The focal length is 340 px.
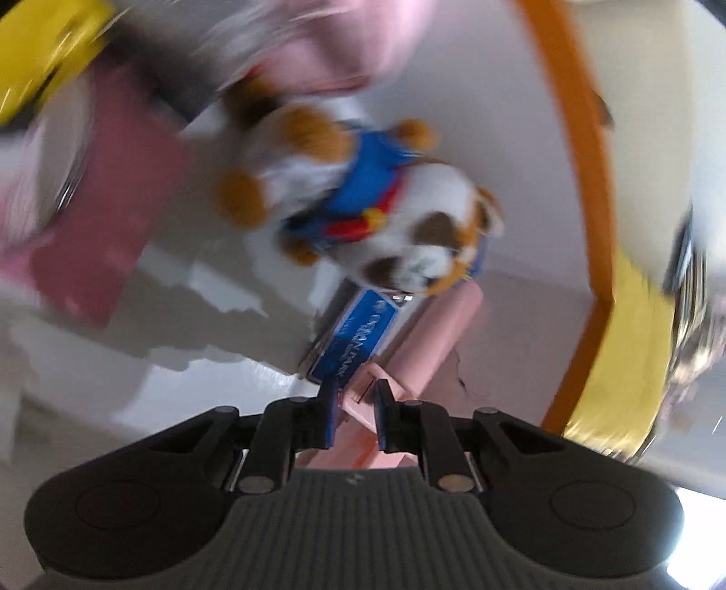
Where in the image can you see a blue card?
[358, 336]

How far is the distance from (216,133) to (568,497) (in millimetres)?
187

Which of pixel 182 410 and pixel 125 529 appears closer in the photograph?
pixel 125 529

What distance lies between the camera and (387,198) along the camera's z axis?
0.447 ft

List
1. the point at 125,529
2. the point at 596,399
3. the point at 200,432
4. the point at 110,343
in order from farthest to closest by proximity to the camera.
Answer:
1. the point at 596,399
2. the point at 110,343
3. the point at 200,432
4. the point at 125,529

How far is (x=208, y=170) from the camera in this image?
14.3 cm

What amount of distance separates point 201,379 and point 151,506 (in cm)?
13.1

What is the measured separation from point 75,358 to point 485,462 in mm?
170

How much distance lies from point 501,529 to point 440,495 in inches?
0.53

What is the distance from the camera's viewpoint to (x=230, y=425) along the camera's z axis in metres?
0.080

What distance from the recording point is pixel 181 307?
0.150 meters

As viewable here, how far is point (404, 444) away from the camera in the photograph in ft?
0.313

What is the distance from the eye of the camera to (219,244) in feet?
0.514

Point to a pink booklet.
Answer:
(118,218)

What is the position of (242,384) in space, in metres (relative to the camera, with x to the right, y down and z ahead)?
(-0.069, 0.044, 0.180)

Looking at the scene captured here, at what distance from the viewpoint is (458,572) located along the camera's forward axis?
3.3 centimetres

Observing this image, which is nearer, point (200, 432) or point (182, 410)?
point (200, 432)

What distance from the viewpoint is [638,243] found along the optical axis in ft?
1.983

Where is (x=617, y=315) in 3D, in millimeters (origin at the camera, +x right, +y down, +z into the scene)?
(552, 19, 584)

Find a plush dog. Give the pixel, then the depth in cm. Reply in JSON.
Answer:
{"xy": [386, 204], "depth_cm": 13.6}
